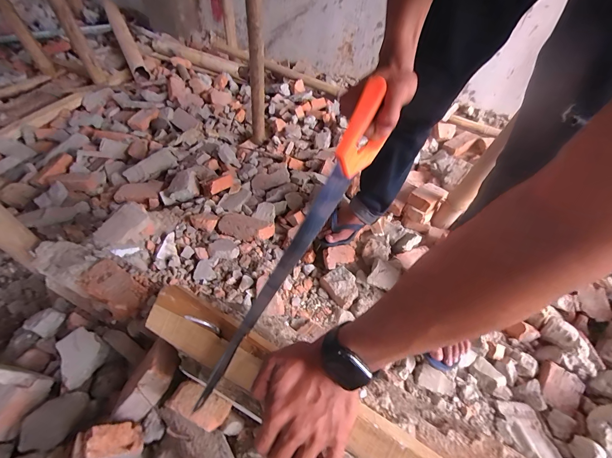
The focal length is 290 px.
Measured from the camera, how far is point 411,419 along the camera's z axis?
0.342 metres

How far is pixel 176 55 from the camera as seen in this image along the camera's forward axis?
5.848ft

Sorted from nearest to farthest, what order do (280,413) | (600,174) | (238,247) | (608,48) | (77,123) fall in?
(600,174) → (280,413) → (608,48) → (238,247) → (77,123)

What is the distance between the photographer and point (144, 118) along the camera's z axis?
4.519ft

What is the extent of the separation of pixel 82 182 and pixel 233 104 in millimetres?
838

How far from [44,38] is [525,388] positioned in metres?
2.503

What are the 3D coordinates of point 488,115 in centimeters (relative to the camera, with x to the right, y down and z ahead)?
(100.8, -63.0, 159.4)

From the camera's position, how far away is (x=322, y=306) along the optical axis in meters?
0.764

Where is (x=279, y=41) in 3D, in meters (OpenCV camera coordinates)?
(-0.169, -1.196, 1.841)

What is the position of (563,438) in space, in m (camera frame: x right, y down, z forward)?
(0.583, 0.476, 0.654)

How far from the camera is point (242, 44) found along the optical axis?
198.6 cm

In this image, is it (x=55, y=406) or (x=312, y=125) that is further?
(x=312, y=125)

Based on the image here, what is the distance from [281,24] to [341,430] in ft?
6.948

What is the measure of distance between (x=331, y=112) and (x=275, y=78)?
661mm

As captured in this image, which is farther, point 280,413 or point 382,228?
point 382,228

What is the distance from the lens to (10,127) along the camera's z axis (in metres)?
1.122

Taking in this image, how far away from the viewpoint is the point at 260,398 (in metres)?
0.301

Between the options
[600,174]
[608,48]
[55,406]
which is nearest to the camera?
[600,174]

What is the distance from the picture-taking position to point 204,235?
0.883 meters

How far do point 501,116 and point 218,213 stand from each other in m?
1.594

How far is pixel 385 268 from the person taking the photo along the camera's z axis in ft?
2.698

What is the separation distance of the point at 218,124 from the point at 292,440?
1.435 m

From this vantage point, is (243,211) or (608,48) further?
(243,211)
